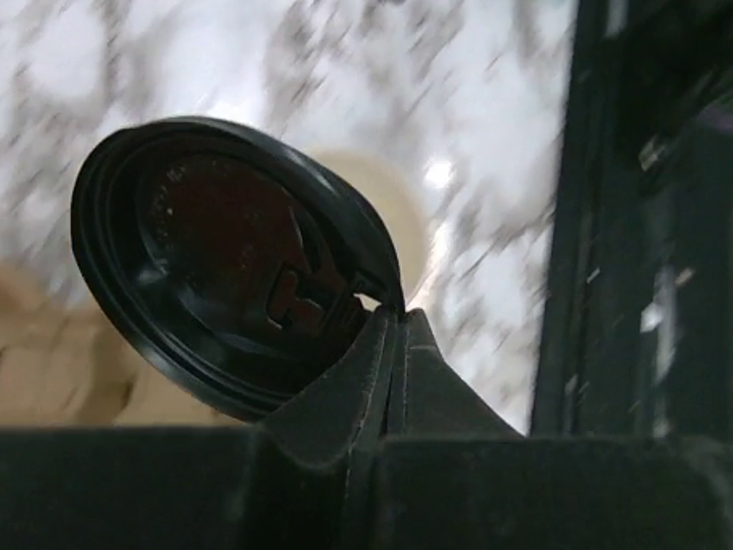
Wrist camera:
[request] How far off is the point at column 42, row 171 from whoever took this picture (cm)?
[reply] 38.3 cm
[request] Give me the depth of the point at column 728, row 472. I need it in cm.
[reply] 3.2 cm
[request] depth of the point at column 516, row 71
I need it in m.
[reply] 0.464 m
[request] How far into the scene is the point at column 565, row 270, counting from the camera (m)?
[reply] 0.441 m
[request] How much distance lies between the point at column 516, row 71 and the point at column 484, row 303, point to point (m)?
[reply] 0.182 m
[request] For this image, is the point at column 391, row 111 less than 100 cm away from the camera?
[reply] yes
